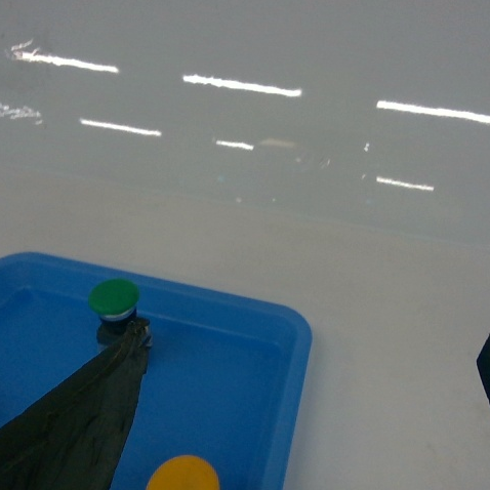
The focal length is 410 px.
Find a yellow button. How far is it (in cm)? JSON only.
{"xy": [184, 474], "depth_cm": 22.3}
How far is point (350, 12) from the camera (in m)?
0.508
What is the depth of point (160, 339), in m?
0.389
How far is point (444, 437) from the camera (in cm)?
33.9
